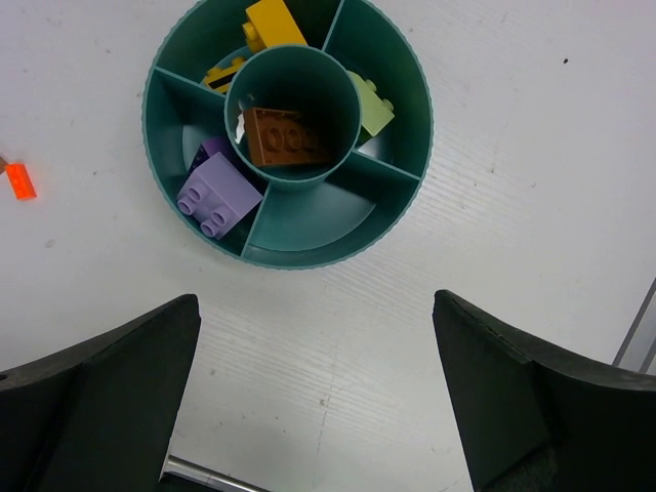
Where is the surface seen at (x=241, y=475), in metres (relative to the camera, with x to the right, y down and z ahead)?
(-0.071, 0.180, 0.319)

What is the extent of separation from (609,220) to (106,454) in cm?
38.2

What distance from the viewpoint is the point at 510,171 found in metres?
0.32

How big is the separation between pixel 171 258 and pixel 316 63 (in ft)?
0.59

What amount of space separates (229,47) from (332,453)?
307 mm

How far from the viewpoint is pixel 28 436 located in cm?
6.5

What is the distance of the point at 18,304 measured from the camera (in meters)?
0.29

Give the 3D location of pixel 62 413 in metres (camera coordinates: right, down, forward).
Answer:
(-0.049, 0.030, 0.073)

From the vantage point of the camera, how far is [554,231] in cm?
33.0

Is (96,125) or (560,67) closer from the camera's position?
(96,125)

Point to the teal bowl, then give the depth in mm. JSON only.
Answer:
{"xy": [424, 154], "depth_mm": 218}

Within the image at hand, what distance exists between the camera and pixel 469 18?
1.002ft

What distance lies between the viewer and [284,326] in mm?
312

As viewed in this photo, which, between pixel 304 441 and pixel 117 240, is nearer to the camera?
pixel 117 240

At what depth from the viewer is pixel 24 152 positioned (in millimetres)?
278

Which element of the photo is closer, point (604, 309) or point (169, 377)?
point (169, 377)

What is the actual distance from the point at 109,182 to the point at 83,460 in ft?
0.82

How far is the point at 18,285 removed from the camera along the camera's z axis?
286 millimetres
